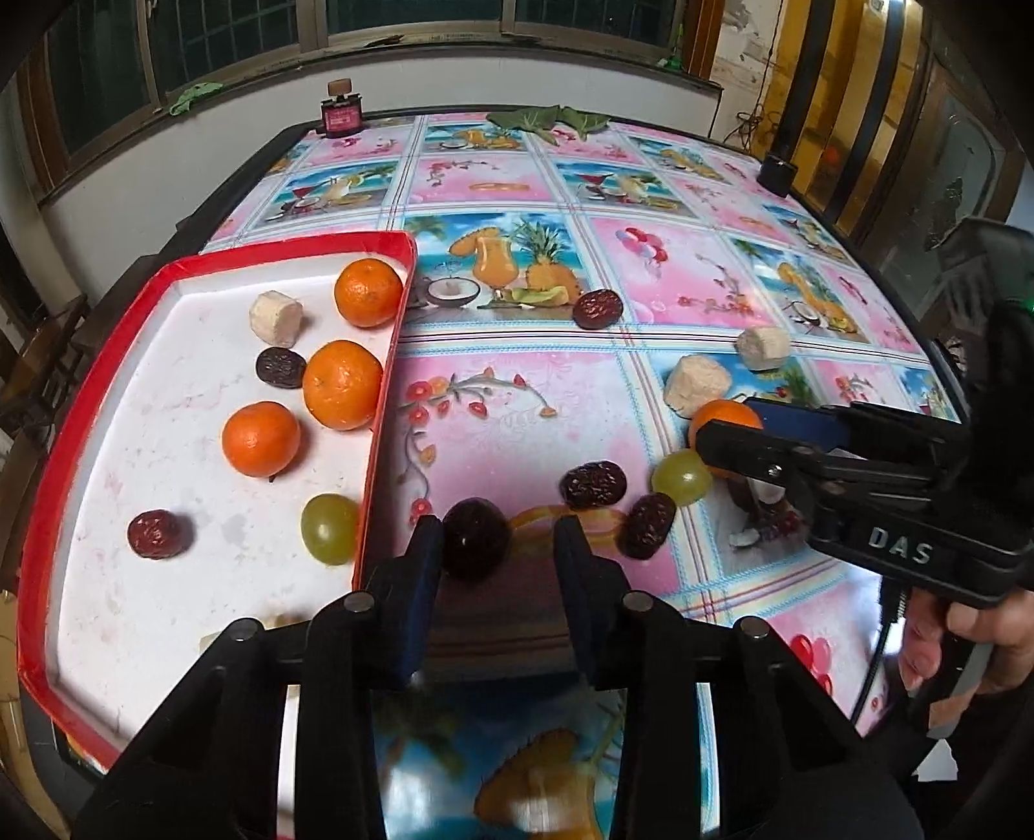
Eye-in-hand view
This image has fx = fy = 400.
Input: open gripper how much for the dark date at <598, 483>? Give it in centimetres.
Output: 1.8
Input: Tell me the distance from the viewpoint to the dark date at <598, 483>. Give it in centimetres.
Output: 14.8
Input: Which is more close to camera, the green grape at <328, 517> or the red-rimmed white tray at <170, 369>?
Output: green grape
